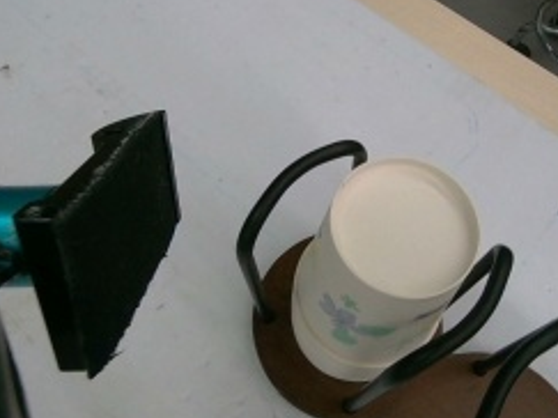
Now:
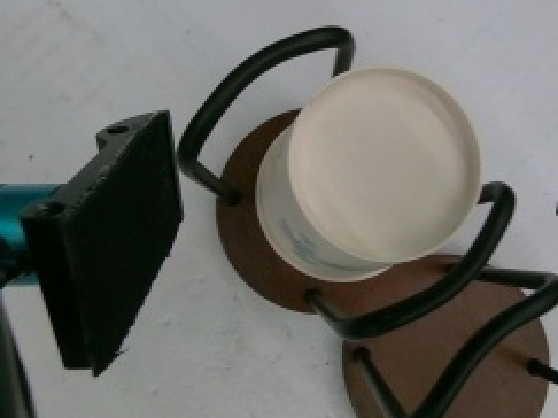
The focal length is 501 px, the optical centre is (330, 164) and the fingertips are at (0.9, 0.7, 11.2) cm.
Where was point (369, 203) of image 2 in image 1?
[396, 258]
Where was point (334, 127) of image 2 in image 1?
[360, 203]
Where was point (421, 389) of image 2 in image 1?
out of view
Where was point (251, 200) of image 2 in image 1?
[286, 314]
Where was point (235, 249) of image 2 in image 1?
[273, 365]
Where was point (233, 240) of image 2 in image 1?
[270, 356]
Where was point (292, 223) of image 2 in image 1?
[335, 289]
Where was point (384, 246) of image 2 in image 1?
[413, 290]
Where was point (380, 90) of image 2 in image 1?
[393, 176]
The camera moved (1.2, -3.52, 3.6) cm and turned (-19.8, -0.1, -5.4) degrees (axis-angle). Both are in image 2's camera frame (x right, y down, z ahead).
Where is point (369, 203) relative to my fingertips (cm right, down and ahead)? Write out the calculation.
In image 1: (396, 258)
Lens distortion: small
Corrected for the turn = (396, 258) rotated by (19.8, 0.1, 5.4) degrees = (396, 89)
Shift in y = 89 - 203 = -114 px
Pixels from centre = 89 - 164 = -75 px
Depth = (focal length * move down - pixels from centre * move ahead) / shift = (501 * (-3.52) - (-75) * 3.6) / (-114) = (-1763.52 - (-270)) / (-114) = -1493.52 / (-114) = 13.1 cm
Right of the camera = (x - centre x) * depth / focal length = (369 - 330) * 13.1 / 501 = 1.0 cm
Down from the camera = (y - centre y) * depth / focal length = (203 - 164) * 13.1 / 501 = 1.0 cm
Offset = (right, down, depth) - fingertips = (1.0, 1.0, 13.1) - (0.9, 0.7, 11.2) = (0.1, 0.3, 1.9) cm
Would closing now pinch that exact spot? no
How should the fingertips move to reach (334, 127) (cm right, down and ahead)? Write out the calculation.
In image 1: (360, 203)
Lens distortion: small
Corrected for the turn = (360, 203) rotated by (19.8, 0.1, 5.4) degrees = (366, 30)
Shift in y = 30 - 127 = -97 px
Pixels from centre = 30 - 164 = -134 px
Depth = (focal length * move down - pixels from centre * move ahead) / shift = (501 * (-3.52) - (-134) * 3.6) / (-97) = (-1763.52 - (-482.4)) / (-97) = -1281.12 / (-97) = 13.2 cm
Right of the camera = (x - centre x) * depth / focal length = (334 - 330) * 13.2 / 501 = 0.1 cm
Down from the camera = (y - centre y) * depth / focal length = (127 - 164) * 13.2 / 501 = -1.0 cm
Offset = (right, down, depth) - fingertips = (0.1, -1.0, 13.2) - (0.9, 0.7, 11.2) = (-0.8, -1.7, 2.0) cm
Would closing now pinch that exact spot? no
